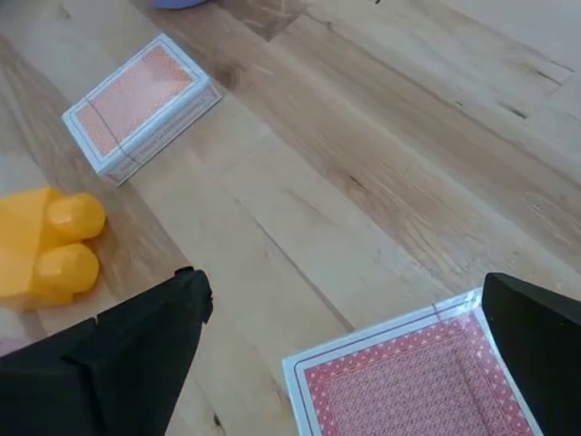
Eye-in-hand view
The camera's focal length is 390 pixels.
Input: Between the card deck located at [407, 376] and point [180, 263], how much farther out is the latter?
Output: Around 7.1 centimetres
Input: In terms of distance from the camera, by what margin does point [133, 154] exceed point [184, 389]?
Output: Around 5.4 centimetres
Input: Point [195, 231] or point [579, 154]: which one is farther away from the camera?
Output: Point [195, 231]
